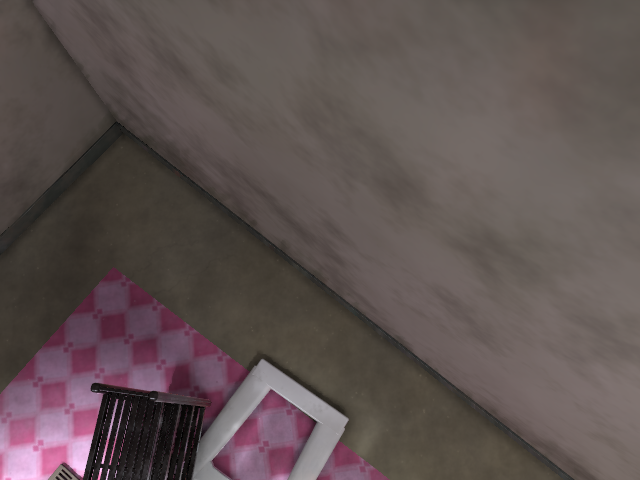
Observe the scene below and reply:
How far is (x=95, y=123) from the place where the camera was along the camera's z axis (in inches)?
109.98

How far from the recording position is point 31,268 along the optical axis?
2.786m

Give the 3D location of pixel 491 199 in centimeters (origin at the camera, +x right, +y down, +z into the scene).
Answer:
(29.6, -7.0, 97.4)

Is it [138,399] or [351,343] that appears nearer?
[138,399]

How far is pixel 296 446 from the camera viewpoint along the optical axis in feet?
8.254

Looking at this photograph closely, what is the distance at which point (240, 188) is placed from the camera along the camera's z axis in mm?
2227

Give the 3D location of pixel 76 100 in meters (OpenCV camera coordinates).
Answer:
(-1.117, -0.640, 2.588)

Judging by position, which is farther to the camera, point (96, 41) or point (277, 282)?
point (277, 282)

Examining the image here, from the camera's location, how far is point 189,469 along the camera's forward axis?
240.1 cm

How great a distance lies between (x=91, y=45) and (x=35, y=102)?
1.866 ft

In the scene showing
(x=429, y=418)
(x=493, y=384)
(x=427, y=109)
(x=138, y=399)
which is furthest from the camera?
(x=429, y=418)

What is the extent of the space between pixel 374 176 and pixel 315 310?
1.546 meters

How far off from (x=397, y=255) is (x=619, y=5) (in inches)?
42.37

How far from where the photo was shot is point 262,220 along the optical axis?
7.994 ft

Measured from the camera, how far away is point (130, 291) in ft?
8.995

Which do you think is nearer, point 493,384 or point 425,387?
point 493,384

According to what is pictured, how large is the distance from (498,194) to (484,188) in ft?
0.088

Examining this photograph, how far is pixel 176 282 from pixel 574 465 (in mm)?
1894

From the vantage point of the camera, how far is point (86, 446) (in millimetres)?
2529

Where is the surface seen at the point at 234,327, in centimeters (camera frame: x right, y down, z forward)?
(-40.6, 41.6, 268.2)

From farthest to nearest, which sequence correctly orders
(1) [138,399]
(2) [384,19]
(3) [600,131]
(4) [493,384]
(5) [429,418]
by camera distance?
(5) [429,418] → (4) [493,384] → (1) [138,399] → (2) [384,19] → (3) [600,131]

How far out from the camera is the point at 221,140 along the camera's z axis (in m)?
1.848

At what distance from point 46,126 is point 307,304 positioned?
1.439 meters
